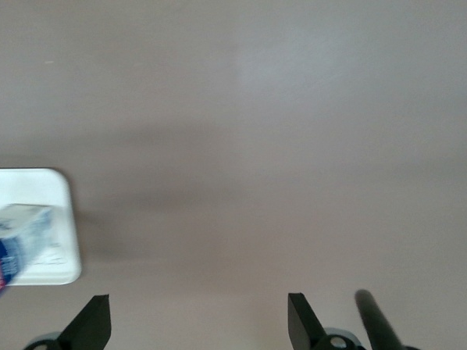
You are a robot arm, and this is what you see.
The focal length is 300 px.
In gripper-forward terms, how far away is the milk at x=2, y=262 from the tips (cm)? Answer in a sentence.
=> The milk at x=2, y=262 lies ahead of the gripper tips, along the gripper axis, by 24.0 cm.
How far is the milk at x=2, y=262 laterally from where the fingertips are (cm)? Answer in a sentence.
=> The TCP must translate sideways to align with the milk at x=2, y=262, by 28.1 cm left.
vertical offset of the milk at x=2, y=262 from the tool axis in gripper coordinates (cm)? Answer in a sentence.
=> The up/down move of the end effector in its own frame that lines it up with the milk at x=2, y=262 is 6.8 cm down.
